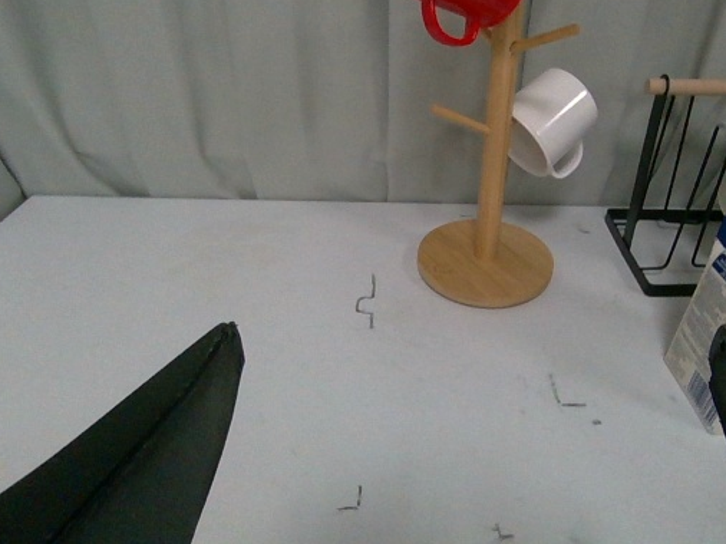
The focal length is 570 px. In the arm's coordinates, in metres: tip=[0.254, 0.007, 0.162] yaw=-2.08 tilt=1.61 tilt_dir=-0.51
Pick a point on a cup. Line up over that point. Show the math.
Cup: at (554, 112)
Spot straight below the gripper: below the image
Offset right in the image ≈ 0.112 m
Offset up in the image ≈ 0.372 m
Image right, in the arm's axes = (cos(yaw), sin(yaw)) = (cos(-2.08), sin(-2.08)) = (-0.487, -0.873)
Image up, in the arm's axes = (-sin(yaw), cos(yaw)) = (0.873, -0.487)
Move = offset right * image right + offset up * image up = 0.112 * (-0.487, -0.873) + 0.372 * (0.873, -0.487) = (0.270, -0.279) m
Goal = tip + move = (0.254, 0.007) + (0.270, -0.279) = (0.524, -0.272) m
Distance to move = sqrt(0.270^2 + (-0.279)^2) = 0.388 m
Lined up to begin with (within 0.02 m)? 0.388 >= 0.02, so no
